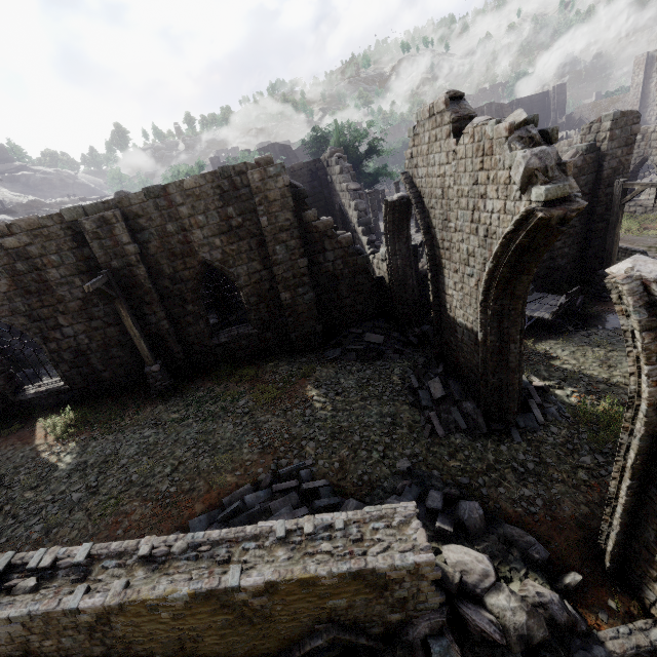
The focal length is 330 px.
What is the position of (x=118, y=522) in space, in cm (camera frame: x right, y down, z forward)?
(-487, 449, 762)

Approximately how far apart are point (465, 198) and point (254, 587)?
793cm

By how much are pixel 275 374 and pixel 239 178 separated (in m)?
7.06

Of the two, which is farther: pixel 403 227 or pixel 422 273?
pixel 422 273

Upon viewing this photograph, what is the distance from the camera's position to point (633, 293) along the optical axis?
4074 millimetres

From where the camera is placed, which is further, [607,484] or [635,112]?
[635,112]

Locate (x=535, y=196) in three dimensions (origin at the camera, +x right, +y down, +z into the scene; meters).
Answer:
(3.32, -2.12, 5.27)

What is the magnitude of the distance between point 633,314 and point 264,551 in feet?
19.6

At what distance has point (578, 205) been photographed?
204 inches

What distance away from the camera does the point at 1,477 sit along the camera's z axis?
31.3 feet

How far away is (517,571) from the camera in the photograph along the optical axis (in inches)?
232

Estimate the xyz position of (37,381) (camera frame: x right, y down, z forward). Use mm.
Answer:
(-12991, 2360, 14664)

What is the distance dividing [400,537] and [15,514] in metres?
9.57

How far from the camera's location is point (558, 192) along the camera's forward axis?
200 inches

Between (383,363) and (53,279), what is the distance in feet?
39.0

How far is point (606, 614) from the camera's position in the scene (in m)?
5.50

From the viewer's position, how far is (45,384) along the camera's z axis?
12.7m

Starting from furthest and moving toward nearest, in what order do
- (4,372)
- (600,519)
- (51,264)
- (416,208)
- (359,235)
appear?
(359,235) > (4,372) > (51,264) > (416,208) > (600,519)

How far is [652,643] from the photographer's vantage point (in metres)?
5.09

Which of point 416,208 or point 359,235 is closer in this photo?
point 416,208

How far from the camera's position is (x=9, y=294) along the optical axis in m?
11.2

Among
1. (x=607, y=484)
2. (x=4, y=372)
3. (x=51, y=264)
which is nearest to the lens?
(x=607, y=484)

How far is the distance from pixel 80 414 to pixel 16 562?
7687 millimetres
